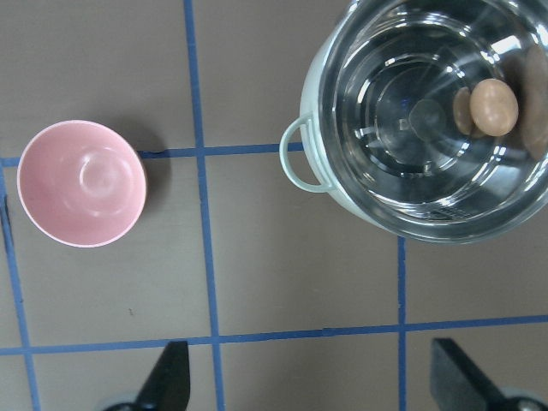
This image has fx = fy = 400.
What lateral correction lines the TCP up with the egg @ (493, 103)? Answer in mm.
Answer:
right: 204 millimetres
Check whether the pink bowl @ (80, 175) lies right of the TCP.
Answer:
no
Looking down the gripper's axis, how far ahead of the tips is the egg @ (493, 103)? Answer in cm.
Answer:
24.7 centimetres
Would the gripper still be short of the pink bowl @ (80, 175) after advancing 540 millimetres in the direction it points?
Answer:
no
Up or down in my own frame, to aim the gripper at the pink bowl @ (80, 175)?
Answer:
up
